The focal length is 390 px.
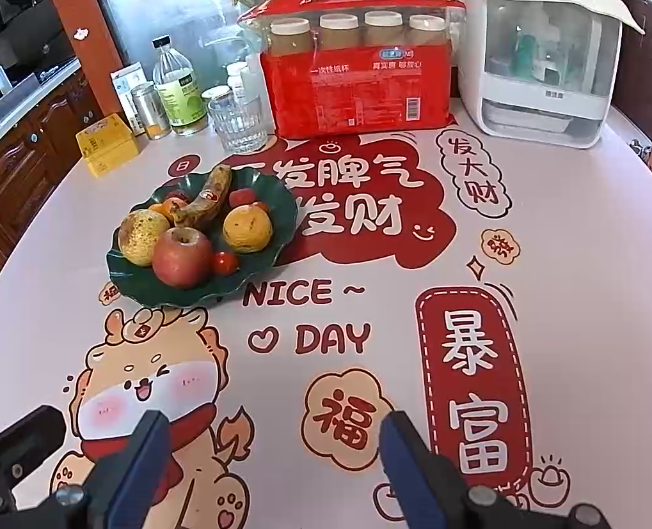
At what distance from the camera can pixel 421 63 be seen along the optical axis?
0.516m

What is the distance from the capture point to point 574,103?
1.613 ft

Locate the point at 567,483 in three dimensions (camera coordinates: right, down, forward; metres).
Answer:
(0.215, 0.174, 0.248)

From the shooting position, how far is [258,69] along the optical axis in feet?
1.971

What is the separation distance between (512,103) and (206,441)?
0.611 meters

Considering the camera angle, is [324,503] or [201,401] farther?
[201,401]

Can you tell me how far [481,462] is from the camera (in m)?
0.273

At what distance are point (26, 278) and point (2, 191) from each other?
3.471 ft

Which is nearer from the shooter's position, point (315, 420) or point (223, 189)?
point (315, 420)

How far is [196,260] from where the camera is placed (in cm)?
38.7

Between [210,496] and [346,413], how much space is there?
0.134 metres

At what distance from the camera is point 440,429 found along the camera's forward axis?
296 mm

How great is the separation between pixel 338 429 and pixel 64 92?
6.517 ft

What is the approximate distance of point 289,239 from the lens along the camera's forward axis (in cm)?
42.3

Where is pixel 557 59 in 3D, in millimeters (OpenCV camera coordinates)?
(368, -328, 470)

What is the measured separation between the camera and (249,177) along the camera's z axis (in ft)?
1.681

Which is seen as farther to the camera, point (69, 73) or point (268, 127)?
point (69, 73)
